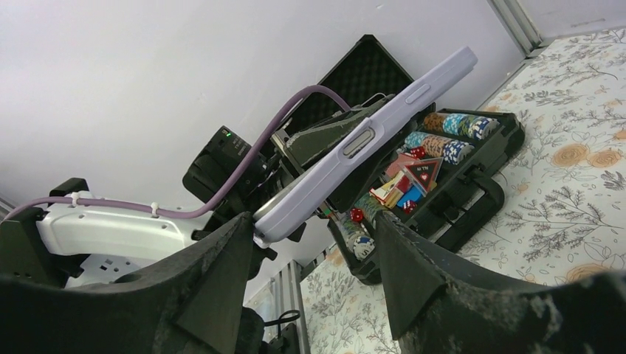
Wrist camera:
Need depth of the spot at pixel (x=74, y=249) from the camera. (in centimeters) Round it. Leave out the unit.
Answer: 35
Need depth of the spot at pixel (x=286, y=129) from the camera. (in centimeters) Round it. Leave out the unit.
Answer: 64
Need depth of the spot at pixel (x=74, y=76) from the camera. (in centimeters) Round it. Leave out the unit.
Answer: 61
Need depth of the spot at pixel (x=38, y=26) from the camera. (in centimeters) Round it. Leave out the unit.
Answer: 58
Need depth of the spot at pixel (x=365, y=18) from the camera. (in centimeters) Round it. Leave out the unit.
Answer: 64
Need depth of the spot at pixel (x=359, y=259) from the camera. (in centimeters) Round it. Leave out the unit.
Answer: 50
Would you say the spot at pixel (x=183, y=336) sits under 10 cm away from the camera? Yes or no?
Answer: Yes
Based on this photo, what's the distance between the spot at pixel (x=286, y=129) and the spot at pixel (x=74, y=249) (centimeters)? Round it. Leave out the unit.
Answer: 40
